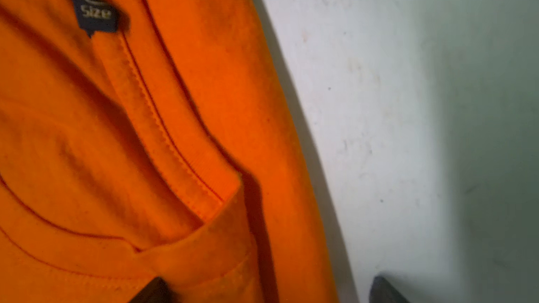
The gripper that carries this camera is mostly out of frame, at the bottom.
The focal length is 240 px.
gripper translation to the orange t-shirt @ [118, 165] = left by 5 cm, up by 5 cm, forward by 1 cm
